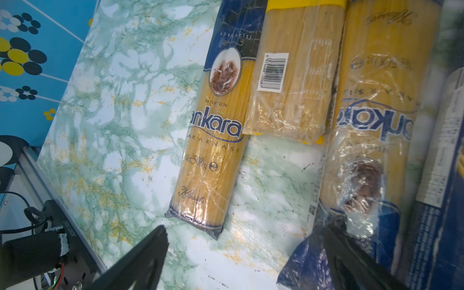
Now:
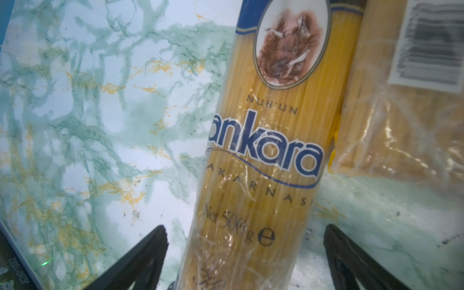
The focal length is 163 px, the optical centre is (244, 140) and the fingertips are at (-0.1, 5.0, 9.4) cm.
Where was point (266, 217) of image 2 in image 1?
[213, 156]
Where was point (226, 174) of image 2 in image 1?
[195, 137]
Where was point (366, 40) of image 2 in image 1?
[254, 72]
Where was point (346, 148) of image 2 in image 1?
[247, 120]
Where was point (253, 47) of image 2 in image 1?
[208, 77]
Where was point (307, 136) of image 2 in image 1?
[232, 117]
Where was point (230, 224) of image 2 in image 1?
[197, 161]
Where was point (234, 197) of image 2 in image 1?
[199, 148]
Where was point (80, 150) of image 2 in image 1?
[117, 143]
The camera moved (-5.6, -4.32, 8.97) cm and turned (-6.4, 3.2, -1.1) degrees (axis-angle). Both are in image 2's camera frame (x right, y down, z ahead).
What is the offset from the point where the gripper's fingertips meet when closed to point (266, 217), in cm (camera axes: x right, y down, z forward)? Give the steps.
In image 1: (213, 156)
Lens distortion: small
Corrected for the turn = (213, 156) rotated by (6.4, -3.2, 1.1) degrees = (203, 137)
Disparity in y = 137 - 217 = -80 px
Pixels from centre = 137 - 140 = -3 px
Depth = (focal length × move down - pixels from centre × move ahead) / disparity = (163 × (-4.32) - (-3) × 8.97) / (-80) = (-704.16 - (-26.91)) / (-80) = -677.25 / (-80) = 8.5 cm
Right of the camera ≈ 1.1 cm
Down from the camera ≈ 3.8 cm
From the fingertips = (right, down, depth) - fingertips = (1.1, 3.8, 8.5) - (-0.1, 5.0, 9.4) = (1.2, -1.2, -0.9) cm
Is that point where the fingertips would close? maybe
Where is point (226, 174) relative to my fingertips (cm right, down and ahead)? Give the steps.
In image 1: (195, 137)
Lens distortion: small
Corrected for the turn = (195, 137) rotated by (6.4, -3.2, 1.1) degrees = (185, 117)
Disparity in y = 117 - 174 = -57 px
Pixels from centre = 117 - 140 = -23 px
Depth = (focal length × move down - pixels from centre × move ahead) / disparity = (163 × (-4.32) - (-23) × 8.97) / (-57) = (-704.16 - (-206.31)) / (-57) = -497.85 / (-57) = 8.7 cm
Right of the camera = (x - centre x) × depth / focal length = (226 - 244) × 8.7 / 163 = -1.0 cm
Down from the camera = (y - centre y) × depth / focal length = (174 - 140) × 8.7 / 163 = 1.8 cm
From the fingertips = (right, down, depth) - fingertips = (-1.0, 1.8, 8.7) - (-0.1, 5.0, 9.4) = (-0.9, -3.2, -0.7) cm
Is that point where the fingertips would close? no
